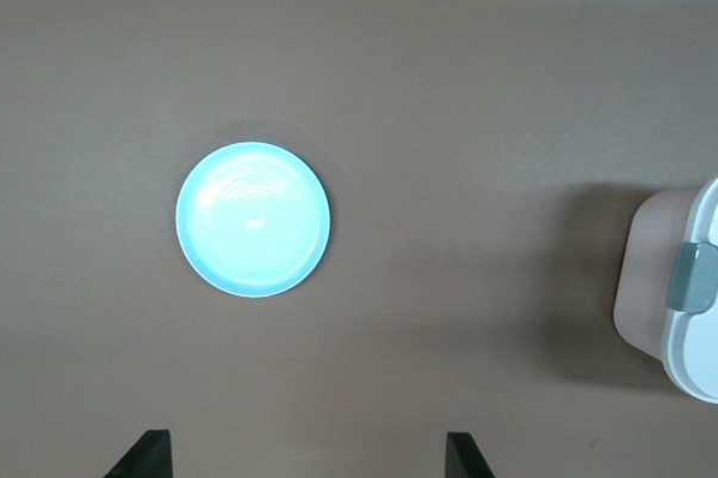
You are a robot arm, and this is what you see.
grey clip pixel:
688,279
